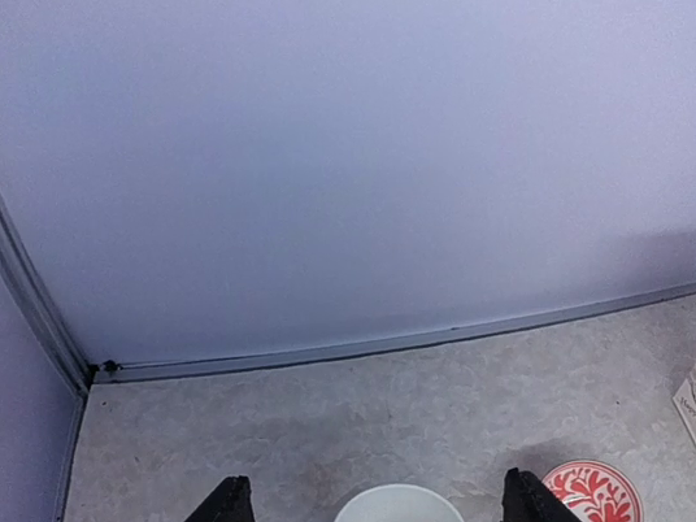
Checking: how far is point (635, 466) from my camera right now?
414 mm.

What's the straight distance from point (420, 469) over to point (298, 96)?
393 mm.

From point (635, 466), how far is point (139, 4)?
690 mm.

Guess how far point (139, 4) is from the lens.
329 mm.

